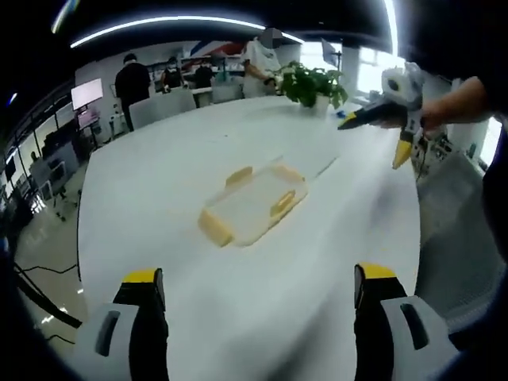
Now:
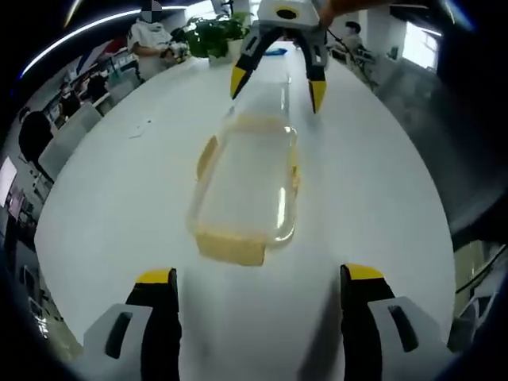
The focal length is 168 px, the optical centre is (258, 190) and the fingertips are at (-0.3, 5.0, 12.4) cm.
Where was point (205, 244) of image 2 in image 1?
[202, 218]
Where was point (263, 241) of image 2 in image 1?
[232, 235]
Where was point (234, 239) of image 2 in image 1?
[219, 225]
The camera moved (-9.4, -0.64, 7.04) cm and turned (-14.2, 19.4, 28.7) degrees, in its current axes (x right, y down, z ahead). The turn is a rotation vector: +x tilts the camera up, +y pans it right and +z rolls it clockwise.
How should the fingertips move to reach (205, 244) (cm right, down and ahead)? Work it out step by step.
Same point in image 1: (202, 218)
Lens distortion: small
Without the rotation = (202, 218) rotated by (14.2, -19.4, -28.7) degrees = (148, 221)
Shift in x = 148 - 205 = -57 px
Pixels from centre = 148 - 258 = -110 px
Depth = (focal length · move right - pixels from centre · move ahead) / shift = (168 · (-9.4) - (-110) · 7.04) / (-57) = (-1579.2 - (-774.4)) / (-57) = -804.8 / (-57) = 14.1 cm
Right of the camera ≈ -4.8 cm
Down from the camera ≈ 4.9 cm
Offset = (right, down, depth) - fingertips = (-4.8, 4.9, 14.1) - (-0.3, 5.0, 12.4) = (-4.5, -0.1, 1.7) cm
Would the fingertips close on that exact spot? no
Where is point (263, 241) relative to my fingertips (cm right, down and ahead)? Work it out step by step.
Same point in image 1: (232, 235)
Lens distortion: small
Without the rotation = (232, 235) rotated by (14.2, -19.4, -28.7) degrees = (190, 218)
Shift in x = 190 - 263 = -73 px
Pixels from centre = 190 - 258 = -68 px
Depth = (focal length · move right - pixels from centre · move ahead) / shift = (168 · (-9.4) - (-68) · 7.04) / (-73) = (-1579.2 - (-478.72)) / (-73) = -1100.48 / (-73) = 15.1 cm
Right of the camera ≈ 0.5 cm
Down from the camera ≈ 4.8 cm
Offset = (right, down, depth) - fingertips = (0.5, 4.8, 15.1) - (-0.3, 5.0, 12.4) = (0.8, -0.2, 2.7) cm
Would the fingertips close on that exact spot? no
